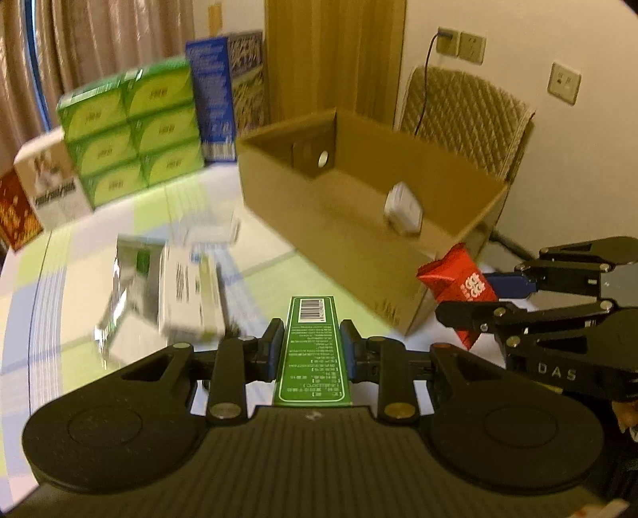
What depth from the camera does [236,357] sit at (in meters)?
0.087

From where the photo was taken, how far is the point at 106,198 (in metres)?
0.494

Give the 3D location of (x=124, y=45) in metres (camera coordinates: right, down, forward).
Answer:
(-0.848, -0.934, 0.881)

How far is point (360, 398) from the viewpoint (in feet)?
0.858

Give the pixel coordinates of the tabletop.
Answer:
(48, 302)

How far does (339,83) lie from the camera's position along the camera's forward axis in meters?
0.778

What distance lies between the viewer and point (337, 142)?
53.7 centimetres

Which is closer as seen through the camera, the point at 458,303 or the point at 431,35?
the point at 458,303

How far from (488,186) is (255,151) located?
1.042 ft

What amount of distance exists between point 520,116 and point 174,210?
2.663 ft

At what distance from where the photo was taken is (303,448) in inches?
1.95

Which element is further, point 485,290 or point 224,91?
point 224,91

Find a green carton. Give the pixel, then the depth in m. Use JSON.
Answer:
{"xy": [312, 351], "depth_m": 0.120}

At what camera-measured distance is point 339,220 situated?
0.302 meters

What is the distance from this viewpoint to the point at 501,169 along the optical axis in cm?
65.3

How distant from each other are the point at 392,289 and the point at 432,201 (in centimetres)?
22.1

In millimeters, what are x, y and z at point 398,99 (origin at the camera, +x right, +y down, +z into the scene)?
(302, -552, 931)

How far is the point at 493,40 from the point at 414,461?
92.7 centimetres

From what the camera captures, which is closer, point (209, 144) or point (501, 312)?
point (501, 312)
